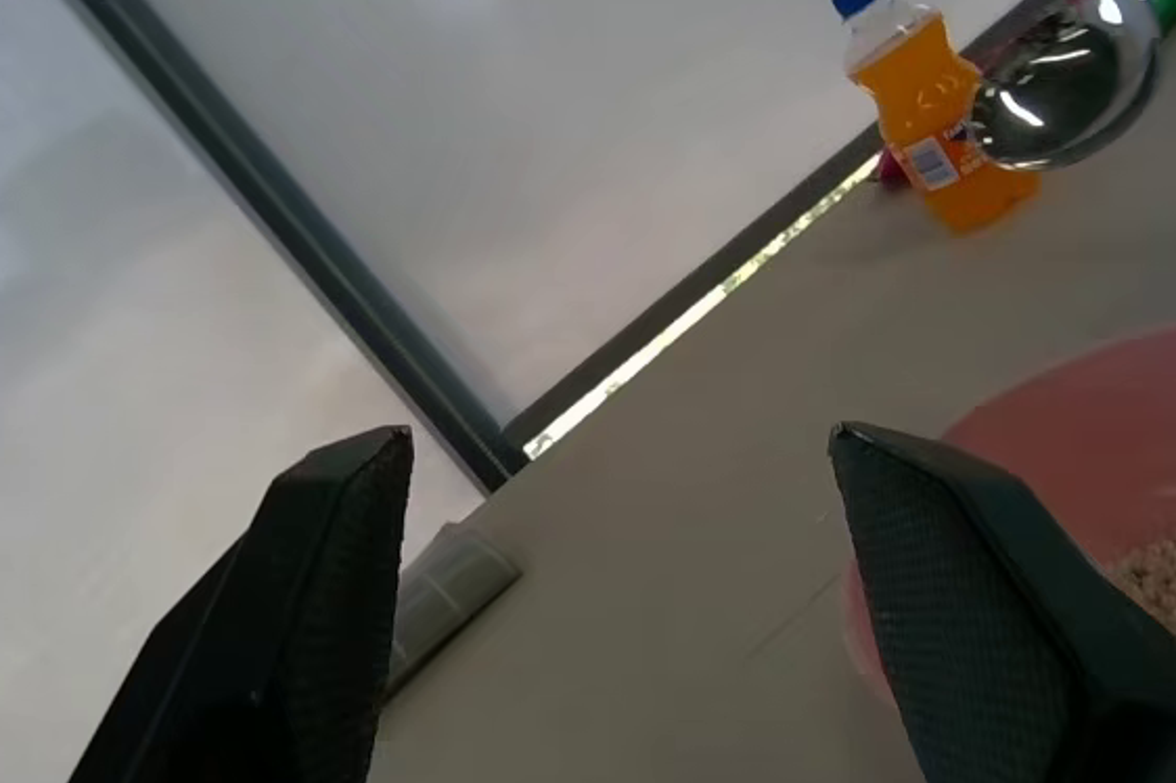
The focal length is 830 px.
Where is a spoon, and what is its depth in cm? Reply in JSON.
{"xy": [1072, 84], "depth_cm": 21.8}
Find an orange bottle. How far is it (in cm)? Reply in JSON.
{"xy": [905, 59], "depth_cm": 46.4}
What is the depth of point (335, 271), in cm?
82.7
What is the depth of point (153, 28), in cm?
76.5
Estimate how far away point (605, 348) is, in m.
0.854
